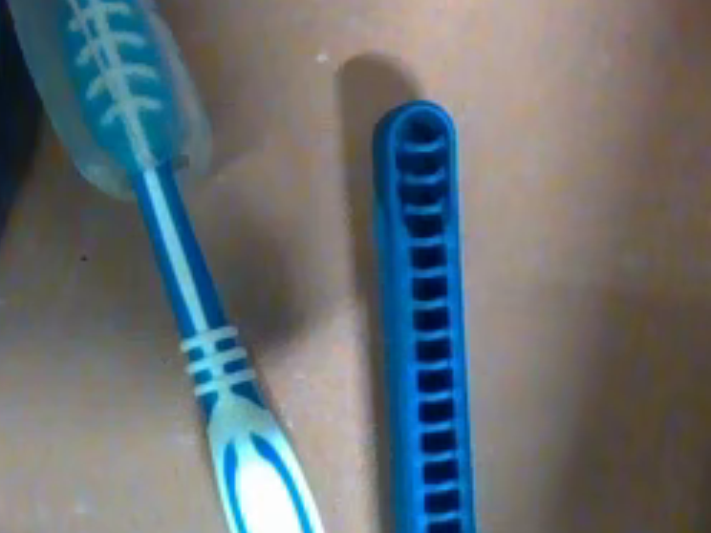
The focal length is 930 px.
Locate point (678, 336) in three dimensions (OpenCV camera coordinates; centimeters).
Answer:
(4.8, 1.1, 13.8)

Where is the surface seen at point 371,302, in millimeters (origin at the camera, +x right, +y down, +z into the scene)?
(2, 6, 146)

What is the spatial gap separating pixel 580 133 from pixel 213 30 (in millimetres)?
59

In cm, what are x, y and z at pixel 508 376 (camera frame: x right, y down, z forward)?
(2.4, 1.7, 14.3)

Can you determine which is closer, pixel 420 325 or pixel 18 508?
pixel 420 325

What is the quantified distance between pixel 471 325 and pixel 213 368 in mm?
40

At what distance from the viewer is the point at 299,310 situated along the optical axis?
0.484 ft

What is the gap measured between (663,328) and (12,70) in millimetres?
105

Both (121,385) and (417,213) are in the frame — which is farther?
(121,385)

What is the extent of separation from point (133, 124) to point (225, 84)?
0.078ft

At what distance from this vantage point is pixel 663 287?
0.454 ft

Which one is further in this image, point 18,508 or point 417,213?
point 18,508

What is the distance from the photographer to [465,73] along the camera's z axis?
142mm

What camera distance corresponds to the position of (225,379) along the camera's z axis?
0.432 ft

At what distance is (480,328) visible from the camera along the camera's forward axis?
143 millimetres

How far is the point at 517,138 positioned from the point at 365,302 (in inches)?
1.34

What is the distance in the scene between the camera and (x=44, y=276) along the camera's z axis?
15.3cm

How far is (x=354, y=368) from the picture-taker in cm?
14.6

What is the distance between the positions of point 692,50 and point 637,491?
0.066 metres

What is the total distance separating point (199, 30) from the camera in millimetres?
148

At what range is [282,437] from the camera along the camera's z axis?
0.136m
